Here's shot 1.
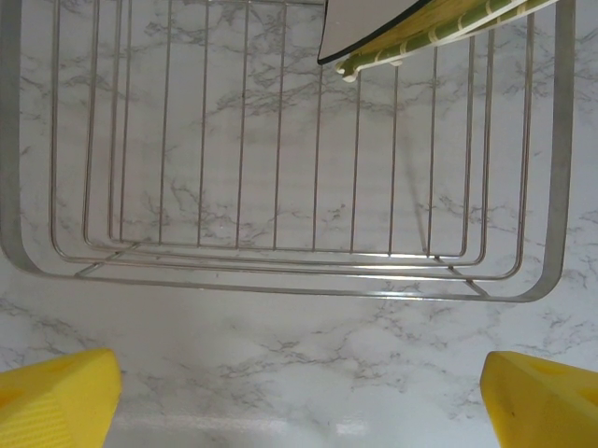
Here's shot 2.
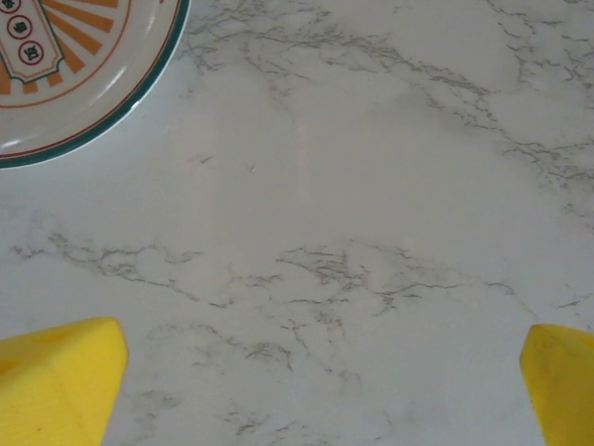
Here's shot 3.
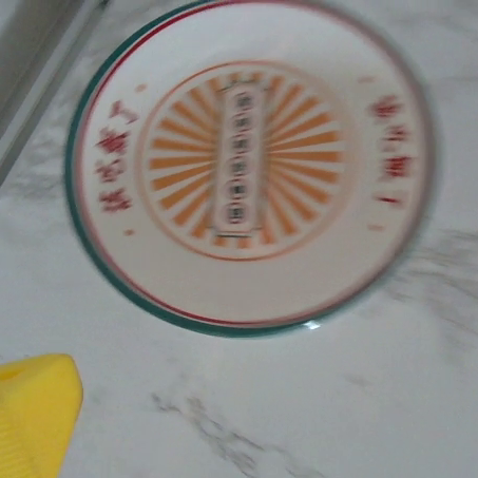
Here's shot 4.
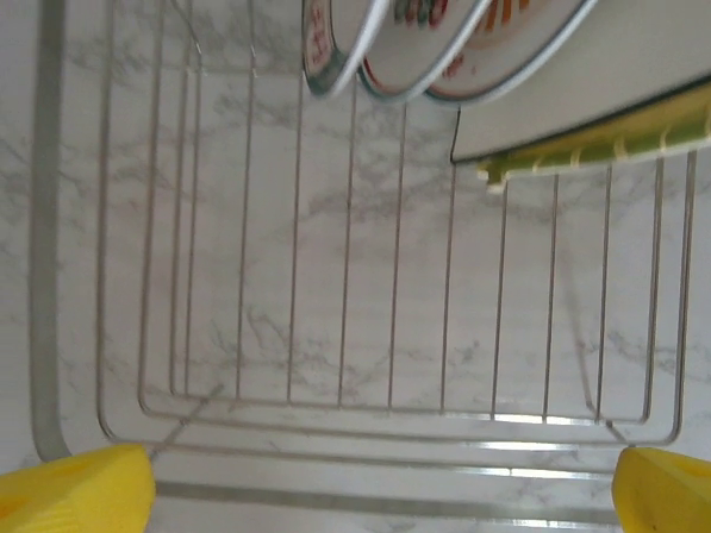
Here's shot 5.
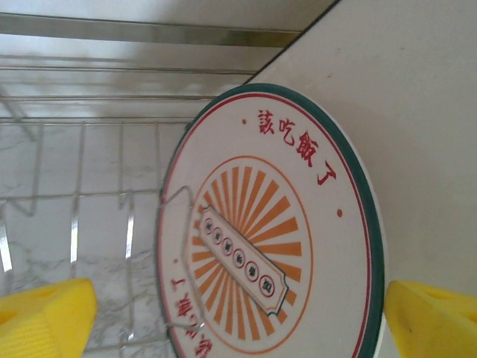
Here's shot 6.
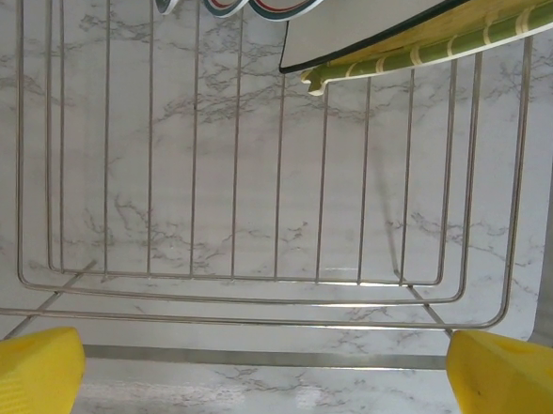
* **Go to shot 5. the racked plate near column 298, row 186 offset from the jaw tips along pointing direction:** 5.5 centimetres
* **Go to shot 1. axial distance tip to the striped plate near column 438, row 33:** 17.4 centimetres
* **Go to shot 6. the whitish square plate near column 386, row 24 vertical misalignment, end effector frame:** up by 7.7 centimetres
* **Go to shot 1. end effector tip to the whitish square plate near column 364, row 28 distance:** 22.2 centimetres
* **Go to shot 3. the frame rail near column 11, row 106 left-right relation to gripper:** left
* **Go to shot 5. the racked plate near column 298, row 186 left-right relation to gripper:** right
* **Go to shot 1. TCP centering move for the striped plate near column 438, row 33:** right by 8.0 centimetres, then up by 8.6 centimetres
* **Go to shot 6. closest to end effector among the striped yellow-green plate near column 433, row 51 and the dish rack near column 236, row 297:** the striped yellow-green plate
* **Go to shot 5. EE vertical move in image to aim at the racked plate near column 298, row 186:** up
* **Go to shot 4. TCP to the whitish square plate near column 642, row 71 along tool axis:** 11.2 centimetres
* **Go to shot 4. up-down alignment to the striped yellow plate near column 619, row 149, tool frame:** up by 4.3 centimetres
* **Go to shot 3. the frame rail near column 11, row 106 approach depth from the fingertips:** 22.6 centimetres
